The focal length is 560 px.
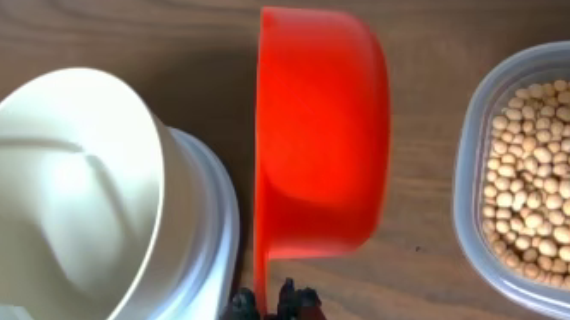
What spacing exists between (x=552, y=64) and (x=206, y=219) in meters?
0.198

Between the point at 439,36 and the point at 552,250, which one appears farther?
the point at 439,36

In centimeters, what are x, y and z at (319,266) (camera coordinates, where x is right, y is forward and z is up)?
(2.0, 33.5, -6.3)

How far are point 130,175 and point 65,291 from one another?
86mm

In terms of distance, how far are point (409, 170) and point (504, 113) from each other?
0.082 metres

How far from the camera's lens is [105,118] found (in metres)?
0.340

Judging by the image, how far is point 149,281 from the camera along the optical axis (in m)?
0.272

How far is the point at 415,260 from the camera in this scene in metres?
0.316

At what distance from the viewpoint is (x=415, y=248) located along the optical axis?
31.8 centimetres

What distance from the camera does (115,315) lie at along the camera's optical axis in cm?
25.7

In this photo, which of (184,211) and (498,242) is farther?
(184,211)

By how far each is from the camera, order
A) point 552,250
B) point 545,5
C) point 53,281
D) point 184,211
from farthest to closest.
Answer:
point 53,281 → point 545,5 → point 184,211 → point 552,250

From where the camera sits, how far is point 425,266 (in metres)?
0.313

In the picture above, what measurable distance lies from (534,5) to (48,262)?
345mm

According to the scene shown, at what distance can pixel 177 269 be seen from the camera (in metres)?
0.299

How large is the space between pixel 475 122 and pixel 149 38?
0.939 feet

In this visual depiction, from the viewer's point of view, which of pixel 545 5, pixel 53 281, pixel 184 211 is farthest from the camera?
pixel 53 281

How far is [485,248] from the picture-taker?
23.8 centimetres

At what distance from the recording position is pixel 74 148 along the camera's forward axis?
0.365m

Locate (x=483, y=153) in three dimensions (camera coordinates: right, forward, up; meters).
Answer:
(0.089, 0.254, 0.003)

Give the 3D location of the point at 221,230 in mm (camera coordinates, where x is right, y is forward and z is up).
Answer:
(-39, 342, -43)

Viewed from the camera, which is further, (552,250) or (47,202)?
(47,202)
